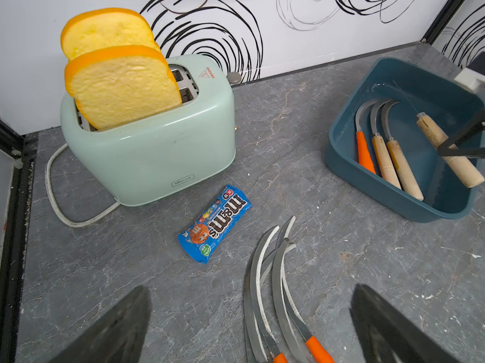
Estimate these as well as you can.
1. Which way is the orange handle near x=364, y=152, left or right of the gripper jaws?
right
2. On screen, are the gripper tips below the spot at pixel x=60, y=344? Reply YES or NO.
NO.
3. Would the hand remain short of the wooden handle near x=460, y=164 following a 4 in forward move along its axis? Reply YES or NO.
YES.
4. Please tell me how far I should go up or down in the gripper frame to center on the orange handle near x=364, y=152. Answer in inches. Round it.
down by 3
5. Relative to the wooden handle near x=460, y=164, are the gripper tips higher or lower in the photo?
Lower.
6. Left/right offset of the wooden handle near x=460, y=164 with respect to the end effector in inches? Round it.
right by 13
